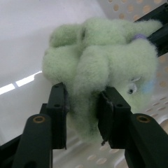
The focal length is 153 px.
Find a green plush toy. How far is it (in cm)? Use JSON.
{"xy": [103, 59], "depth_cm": 8.0}
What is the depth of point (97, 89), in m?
0.08
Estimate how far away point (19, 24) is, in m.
0.17
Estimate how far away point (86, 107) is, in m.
0.09
